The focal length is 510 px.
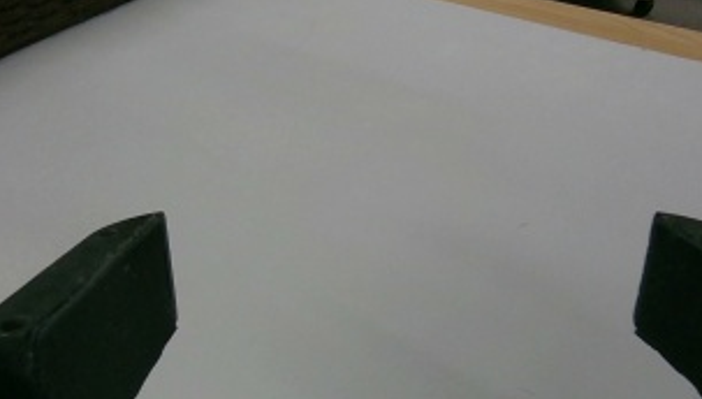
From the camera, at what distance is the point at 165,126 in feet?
1.117

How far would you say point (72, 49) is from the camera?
16.70 inches

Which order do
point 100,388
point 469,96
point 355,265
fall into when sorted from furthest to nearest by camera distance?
point 469,96
point 355,265
point 100,388

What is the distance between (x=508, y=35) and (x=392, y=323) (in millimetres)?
280

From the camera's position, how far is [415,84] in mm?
360

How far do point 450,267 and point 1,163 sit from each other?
0.286 metres

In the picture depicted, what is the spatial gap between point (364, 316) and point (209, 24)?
0.328m

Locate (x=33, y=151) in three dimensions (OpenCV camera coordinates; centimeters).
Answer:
(-20.5, -3.1, 32.7)

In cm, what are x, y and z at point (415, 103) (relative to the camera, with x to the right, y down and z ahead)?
(4.5, -6.6, 34.4)

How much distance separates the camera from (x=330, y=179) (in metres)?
0.294

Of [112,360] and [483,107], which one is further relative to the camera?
[483,107]

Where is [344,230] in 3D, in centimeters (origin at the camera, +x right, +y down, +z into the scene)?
(-0.3, 1.6, 26.5)

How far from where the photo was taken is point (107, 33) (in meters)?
0.442

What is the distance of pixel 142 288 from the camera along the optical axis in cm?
8.3

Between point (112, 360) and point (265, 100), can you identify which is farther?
point (265, 100)

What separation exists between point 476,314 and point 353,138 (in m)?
0.142

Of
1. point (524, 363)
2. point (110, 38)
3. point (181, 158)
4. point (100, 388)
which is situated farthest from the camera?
point (110, 38)

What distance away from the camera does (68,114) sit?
35.5 cm

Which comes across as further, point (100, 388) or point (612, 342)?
point (612, 342)

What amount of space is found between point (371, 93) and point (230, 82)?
107mm

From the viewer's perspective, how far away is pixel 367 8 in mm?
452

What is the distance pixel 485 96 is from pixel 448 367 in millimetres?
203

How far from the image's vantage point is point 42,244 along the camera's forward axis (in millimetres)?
269
